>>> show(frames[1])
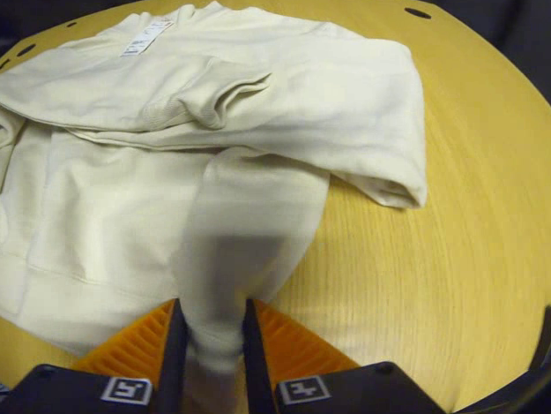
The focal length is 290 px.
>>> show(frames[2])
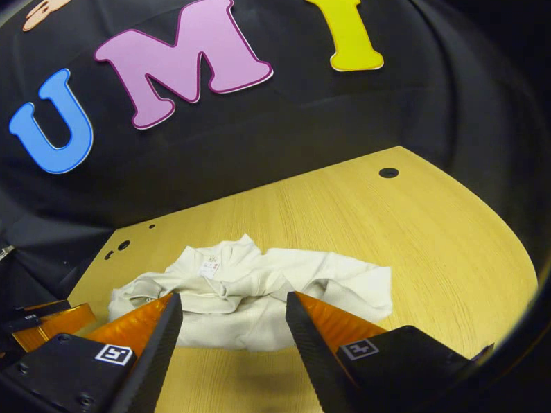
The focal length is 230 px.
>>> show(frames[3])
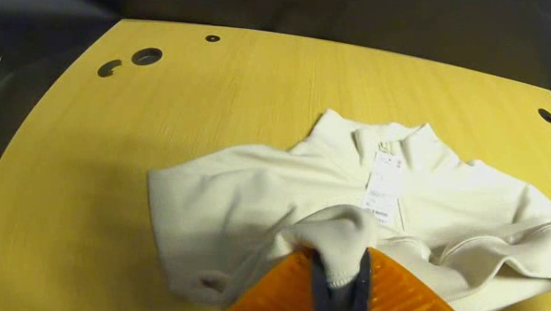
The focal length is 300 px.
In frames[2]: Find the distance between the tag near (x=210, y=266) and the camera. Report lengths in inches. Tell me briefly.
The depth of the tag near (x=210, y=266) is 17.4 inches.
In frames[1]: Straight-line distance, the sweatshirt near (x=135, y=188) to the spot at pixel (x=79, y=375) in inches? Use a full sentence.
The distance of the sweatshirt near (x=135, y=188) from the spot at pixel (x=79, y=375) is about 5.8 inches.
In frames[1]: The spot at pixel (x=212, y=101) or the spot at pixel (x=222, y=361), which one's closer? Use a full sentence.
Of the spot at pixel (x=222, y=361) and the spot at pixel (x=212, y=101), the one in front from the camera's view is the spot at pixel (x=222, y=361).
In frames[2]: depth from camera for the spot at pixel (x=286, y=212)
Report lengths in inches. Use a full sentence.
Along the camera's viewing axis, the spot at pixel (x=286, y=212) is 21.9 inches out.
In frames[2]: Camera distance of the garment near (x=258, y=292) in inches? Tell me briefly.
The depth of the garment near (x=258, y=292) is 13.0 inches.
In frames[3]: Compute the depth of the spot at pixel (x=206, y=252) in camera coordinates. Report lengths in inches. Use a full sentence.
The spot at pixel (x=206, y=252) appears at a camera distance of 10.2 inches.
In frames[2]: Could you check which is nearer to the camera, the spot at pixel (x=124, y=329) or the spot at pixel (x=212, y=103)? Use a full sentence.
The spot at pixel (x=124, y=329) and the spot at pixel (x=212, y=103) differ in depth, and the closer of them is the spot at pixel (x=124, y=329).
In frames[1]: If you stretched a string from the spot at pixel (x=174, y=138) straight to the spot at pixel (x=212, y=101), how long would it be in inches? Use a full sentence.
The distance separating the spot at pixel (x=174, y=138) and the spot at pixel (x=212, y=101) is roughly 1.6 inches.
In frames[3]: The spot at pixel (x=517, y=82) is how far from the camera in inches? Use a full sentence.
From the lens, the spot at pixel (x=517, y=82) is about 20.5 inches away.
